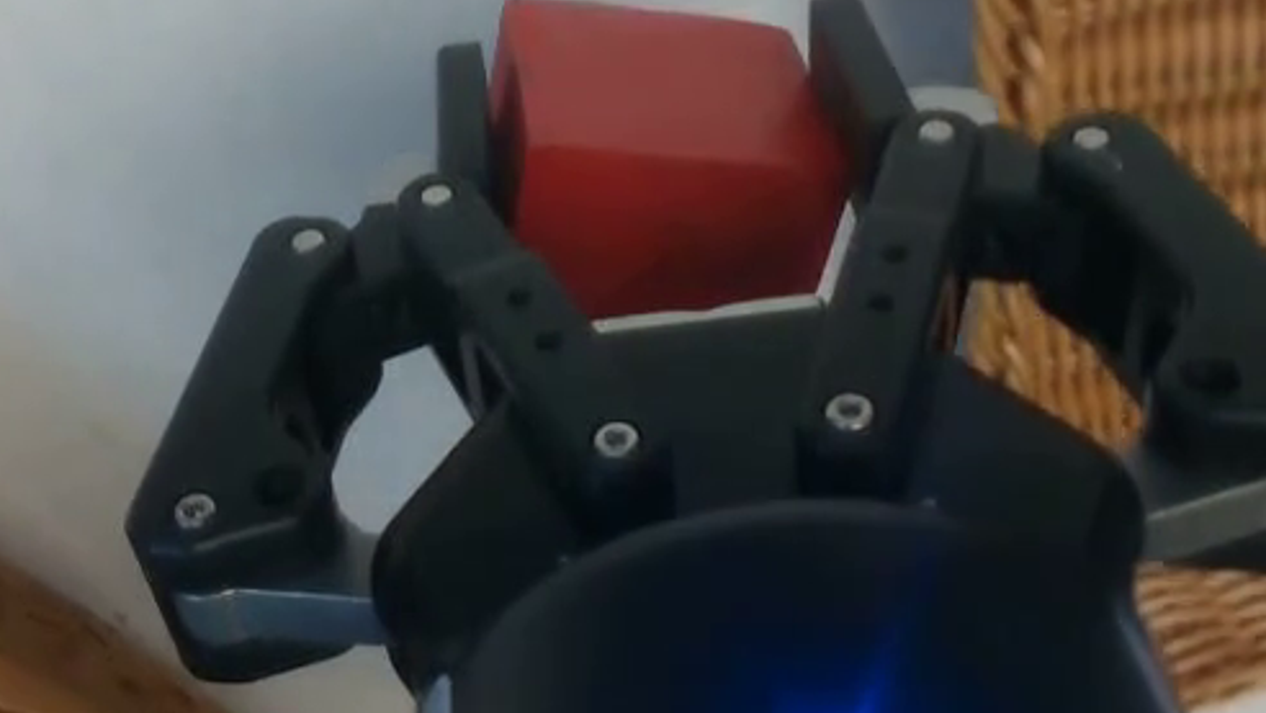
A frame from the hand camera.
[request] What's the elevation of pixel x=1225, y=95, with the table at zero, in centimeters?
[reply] 1.7 cm
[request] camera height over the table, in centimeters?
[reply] 31.9 cm
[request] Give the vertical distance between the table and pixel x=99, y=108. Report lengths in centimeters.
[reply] 0.0 cm
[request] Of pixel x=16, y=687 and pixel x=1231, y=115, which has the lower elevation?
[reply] pixel x=1231, y=115
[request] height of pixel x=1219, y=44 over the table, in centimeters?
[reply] 1.6 cm
